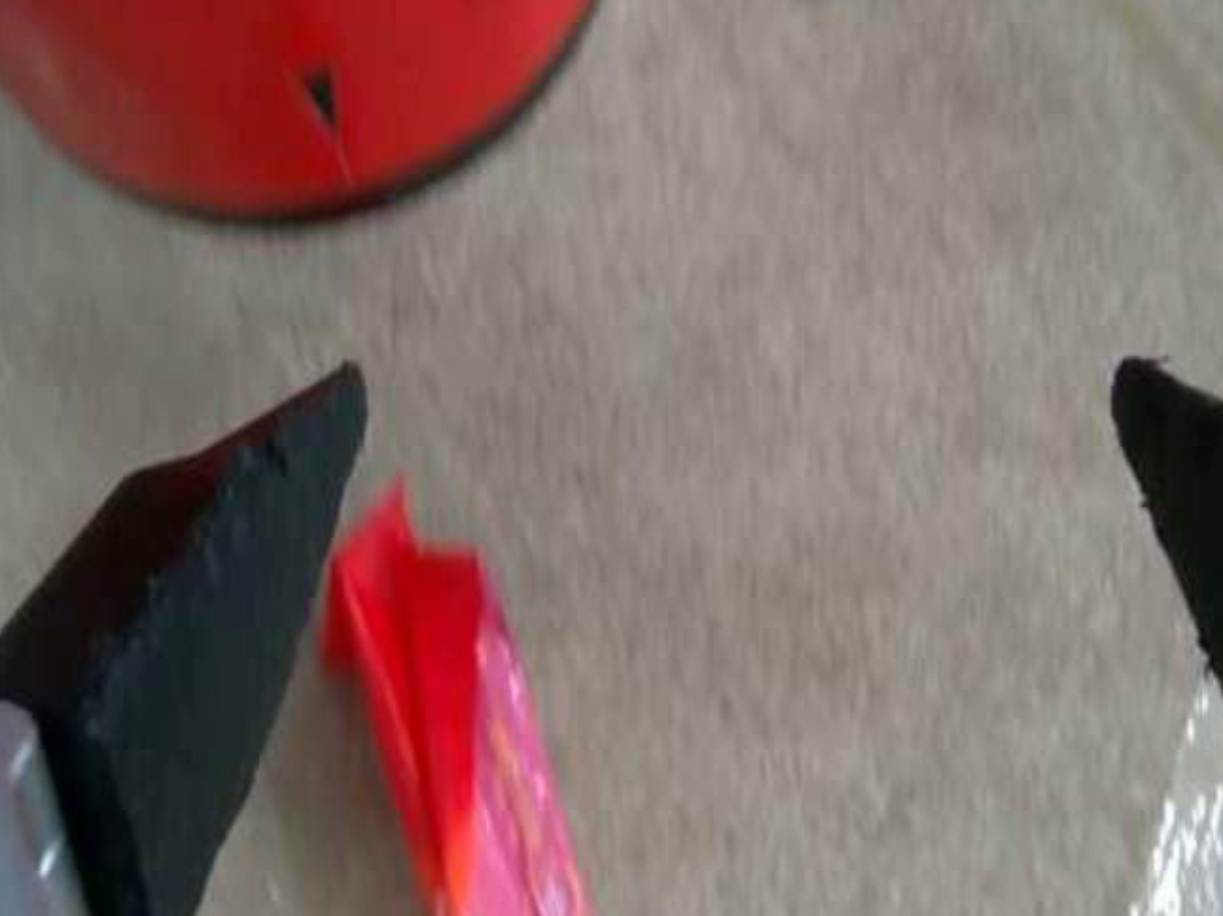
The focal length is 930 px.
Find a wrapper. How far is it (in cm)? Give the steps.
Pixel: (470, 763)
Edge pixels: (390, 781), (540, 727)
Apparent size = √((540 − 390)² + (781 − 727)²) = 159 px
Actual size ≈ 4.7 cm
Depth = focal length × actual size / apparent size = 930 × 4.7 / 159 = 27.5 cm
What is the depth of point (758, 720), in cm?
36.0
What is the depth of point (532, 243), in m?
0.391
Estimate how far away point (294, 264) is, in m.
0.346
